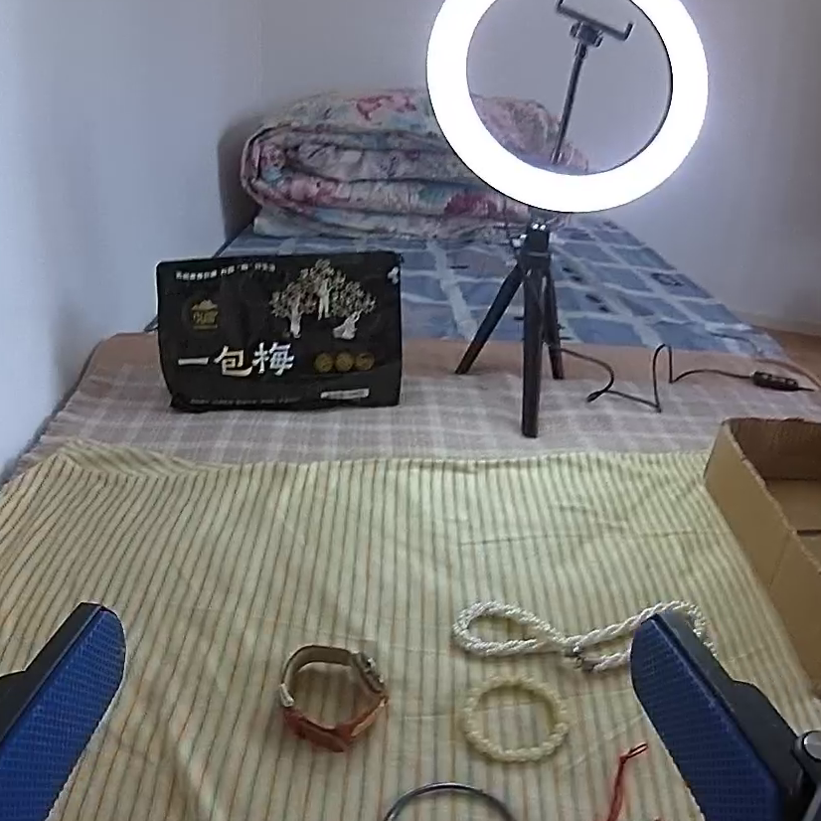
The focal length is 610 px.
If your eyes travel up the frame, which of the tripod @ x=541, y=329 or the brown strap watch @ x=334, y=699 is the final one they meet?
the tripod
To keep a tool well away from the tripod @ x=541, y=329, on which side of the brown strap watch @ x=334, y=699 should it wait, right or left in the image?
left
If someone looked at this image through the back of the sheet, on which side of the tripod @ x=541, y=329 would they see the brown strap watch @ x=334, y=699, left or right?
right
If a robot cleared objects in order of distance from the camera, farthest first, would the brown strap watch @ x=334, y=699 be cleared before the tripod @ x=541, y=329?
no
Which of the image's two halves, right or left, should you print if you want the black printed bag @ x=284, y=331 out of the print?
right
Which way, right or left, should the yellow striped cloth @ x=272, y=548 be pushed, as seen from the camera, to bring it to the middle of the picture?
right
